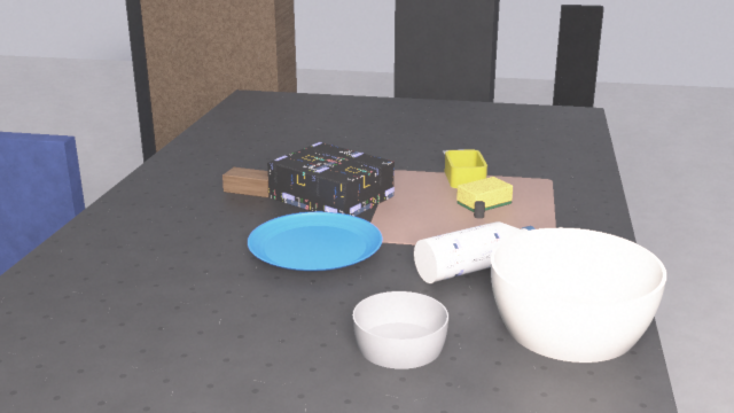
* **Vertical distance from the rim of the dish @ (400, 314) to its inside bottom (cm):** 4.5
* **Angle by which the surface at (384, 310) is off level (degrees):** 81
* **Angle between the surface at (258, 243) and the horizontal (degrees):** 29
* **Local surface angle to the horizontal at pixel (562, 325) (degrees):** 80
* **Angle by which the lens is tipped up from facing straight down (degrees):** 67
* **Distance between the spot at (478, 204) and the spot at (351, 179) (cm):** 23.0
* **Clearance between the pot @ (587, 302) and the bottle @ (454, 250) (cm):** 6.4
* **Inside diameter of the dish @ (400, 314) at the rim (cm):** 12.2
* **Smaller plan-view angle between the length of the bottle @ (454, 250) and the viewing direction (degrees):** 62
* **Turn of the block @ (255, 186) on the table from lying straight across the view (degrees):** 18
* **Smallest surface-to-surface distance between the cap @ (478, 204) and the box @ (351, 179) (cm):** 16.8
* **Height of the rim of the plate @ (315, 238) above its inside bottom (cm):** 1.5
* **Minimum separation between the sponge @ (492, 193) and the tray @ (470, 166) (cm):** 3.7
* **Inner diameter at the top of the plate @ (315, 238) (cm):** 21.4
